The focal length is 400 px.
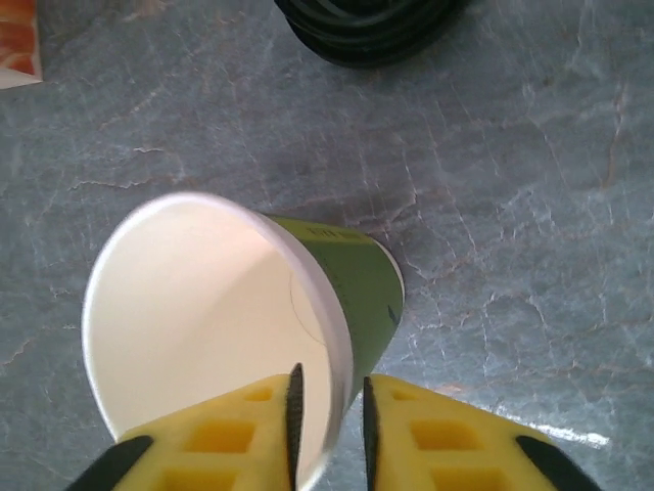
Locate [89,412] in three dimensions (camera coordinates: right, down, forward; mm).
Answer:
(-183, 129, 299)

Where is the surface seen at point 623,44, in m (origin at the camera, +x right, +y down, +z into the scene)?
(0.114, -0.077, 0.154)

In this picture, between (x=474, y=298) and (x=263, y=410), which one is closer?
(x=263, y=410)

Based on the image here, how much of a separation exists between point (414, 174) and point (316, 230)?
0.245 ft

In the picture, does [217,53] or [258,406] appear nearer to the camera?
[258,406]

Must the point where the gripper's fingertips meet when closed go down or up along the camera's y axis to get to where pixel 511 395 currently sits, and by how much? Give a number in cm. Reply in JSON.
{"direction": "down", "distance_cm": 3.6}

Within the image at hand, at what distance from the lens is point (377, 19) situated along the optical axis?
0.500 feet

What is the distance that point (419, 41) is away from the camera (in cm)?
16.0

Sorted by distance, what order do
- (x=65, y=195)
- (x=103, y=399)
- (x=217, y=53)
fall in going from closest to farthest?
1. (x=103, y=399)
2. (x=217, y=53)
3. (x=65, y=195)

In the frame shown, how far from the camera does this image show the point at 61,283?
29.4 cm

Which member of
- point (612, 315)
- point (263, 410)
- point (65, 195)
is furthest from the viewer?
point (65, 195)

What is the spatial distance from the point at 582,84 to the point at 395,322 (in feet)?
0.411

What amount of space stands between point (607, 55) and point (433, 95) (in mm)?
68

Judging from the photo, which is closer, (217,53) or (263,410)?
(263,410)

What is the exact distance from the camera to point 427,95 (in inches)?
7.22

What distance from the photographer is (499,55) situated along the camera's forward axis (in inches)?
6.71

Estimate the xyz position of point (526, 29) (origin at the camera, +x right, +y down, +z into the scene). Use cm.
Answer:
(8.2, -8.9, 16.6)

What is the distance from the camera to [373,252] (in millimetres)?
171

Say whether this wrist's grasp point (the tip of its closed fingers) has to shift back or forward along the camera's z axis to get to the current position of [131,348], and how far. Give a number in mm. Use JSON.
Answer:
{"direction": "forward", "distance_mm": 35}

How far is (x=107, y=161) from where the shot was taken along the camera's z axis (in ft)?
0.861

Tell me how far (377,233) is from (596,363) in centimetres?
11.1

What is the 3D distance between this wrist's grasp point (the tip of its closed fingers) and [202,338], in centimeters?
7.0

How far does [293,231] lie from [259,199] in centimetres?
11.8

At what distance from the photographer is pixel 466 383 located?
0.629ft

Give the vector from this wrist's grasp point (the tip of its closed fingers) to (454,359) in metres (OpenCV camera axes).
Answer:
(0.059, 0.022, 0.099)

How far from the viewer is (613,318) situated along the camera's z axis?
166 mm
